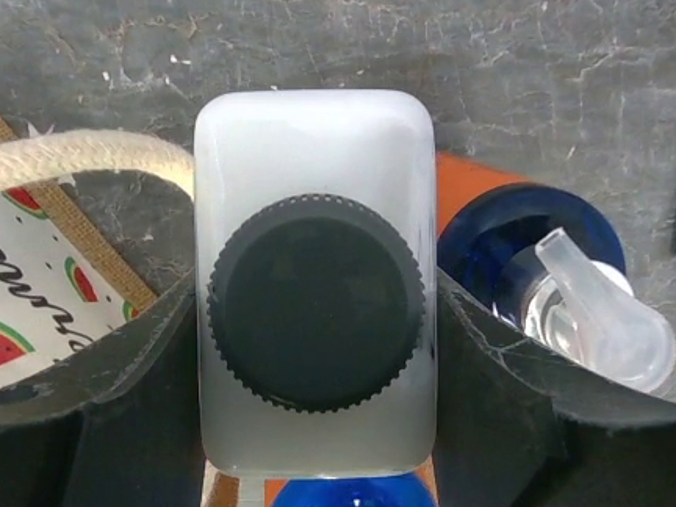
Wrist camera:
Q: Would you say the spot at (57, 77) sits under 20 inches away from the camera? True or false?
A: true
Q: Depth estimate for the orange bottle @ (457, 183), please.
A: 7.6 inches
Q: which of the dark cap @ (318, 304) and the spot at (132, 240) does the camera see from farther away
A: the spot at (132, 240)
